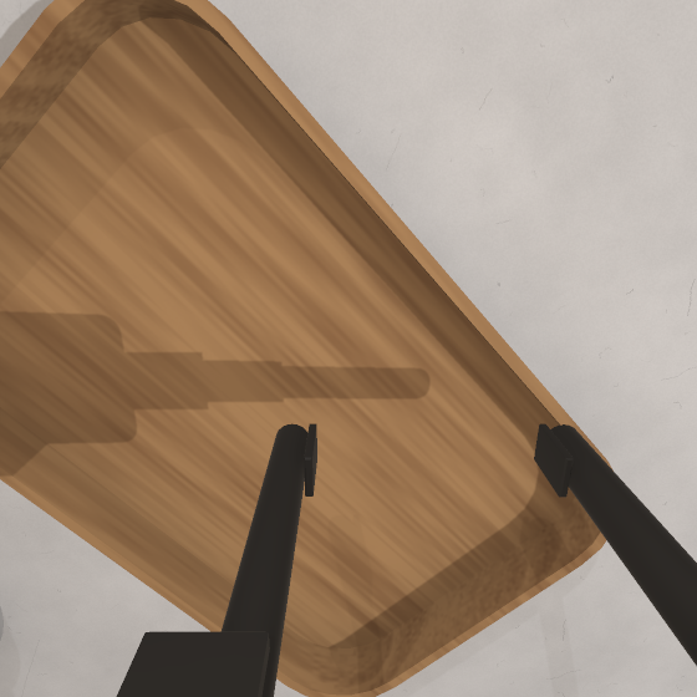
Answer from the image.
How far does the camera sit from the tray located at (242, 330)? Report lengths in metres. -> 0.188 metres
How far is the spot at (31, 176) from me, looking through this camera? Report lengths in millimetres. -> 169 millimetres
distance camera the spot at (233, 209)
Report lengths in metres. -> 0.173 metres
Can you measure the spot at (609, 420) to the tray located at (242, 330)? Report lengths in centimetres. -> 16.2 centimetres
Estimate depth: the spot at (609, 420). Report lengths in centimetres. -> 20.8 centimetres
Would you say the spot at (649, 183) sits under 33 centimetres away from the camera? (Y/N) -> Y
